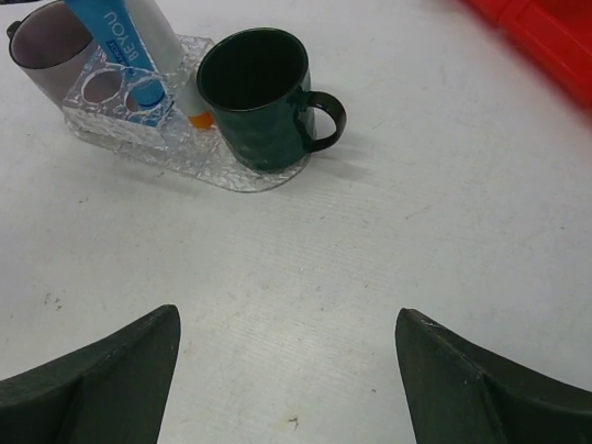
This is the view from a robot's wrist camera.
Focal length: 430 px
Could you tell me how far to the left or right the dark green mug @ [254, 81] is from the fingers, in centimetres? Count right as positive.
-3.3

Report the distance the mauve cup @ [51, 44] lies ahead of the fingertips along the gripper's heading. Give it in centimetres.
36.0

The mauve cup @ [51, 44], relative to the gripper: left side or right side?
left

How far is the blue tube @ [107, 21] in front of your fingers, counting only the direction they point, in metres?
0.280

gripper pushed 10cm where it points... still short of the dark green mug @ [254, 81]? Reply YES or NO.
YES

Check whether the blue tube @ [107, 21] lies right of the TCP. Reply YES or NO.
NO

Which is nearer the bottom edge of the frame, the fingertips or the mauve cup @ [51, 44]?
the fingertips

